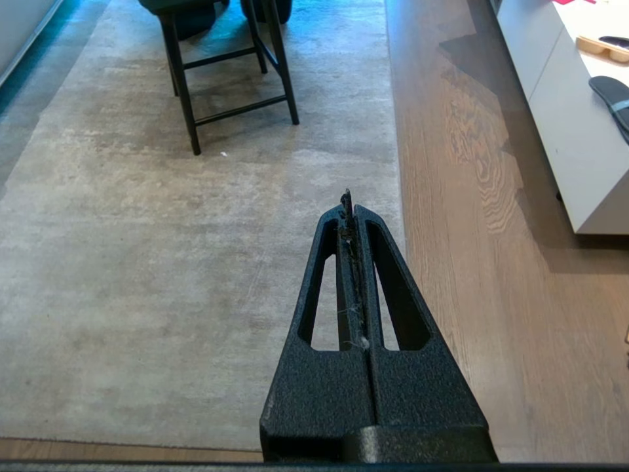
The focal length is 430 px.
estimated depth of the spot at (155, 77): 186.8 cm
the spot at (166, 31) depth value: 119.8 cm
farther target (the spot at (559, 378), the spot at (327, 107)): the spot at (327, 107)
